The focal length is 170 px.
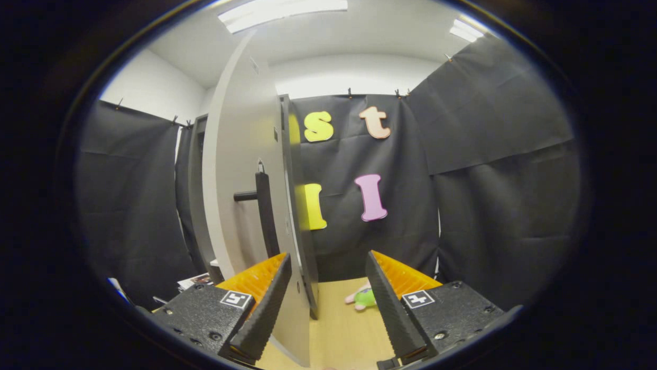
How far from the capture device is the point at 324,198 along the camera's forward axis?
0.663 metres

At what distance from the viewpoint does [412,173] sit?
0.649 meters

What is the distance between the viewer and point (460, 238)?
0.477 meters

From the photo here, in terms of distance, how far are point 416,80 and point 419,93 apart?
0.362 metres

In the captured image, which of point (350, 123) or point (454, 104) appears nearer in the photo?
point (454, 104)

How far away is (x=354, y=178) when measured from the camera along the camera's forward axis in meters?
0.666

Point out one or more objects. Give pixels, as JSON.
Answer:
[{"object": "cabinet door", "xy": [241, 195]}]

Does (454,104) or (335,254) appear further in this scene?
(335,254)

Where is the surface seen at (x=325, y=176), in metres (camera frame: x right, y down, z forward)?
(-0.010, -0.041, 0.675)

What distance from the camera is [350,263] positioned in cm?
63.2

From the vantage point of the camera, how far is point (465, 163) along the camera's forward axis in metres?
0.436

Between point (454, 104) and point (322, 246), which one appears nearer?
point (454, 104)

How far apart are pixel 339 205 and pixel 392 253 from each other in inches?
12.94

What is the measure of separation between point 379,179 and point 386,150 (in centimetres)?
14.3

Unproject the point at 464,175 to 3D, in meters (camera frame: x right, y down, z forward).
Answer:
(0.482, -0.042, 0.457)

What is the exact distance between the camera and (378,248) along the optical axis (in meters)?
0.628

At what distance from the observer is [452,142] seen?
1.565ft

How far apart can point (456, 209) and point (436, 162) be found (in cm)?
22.9
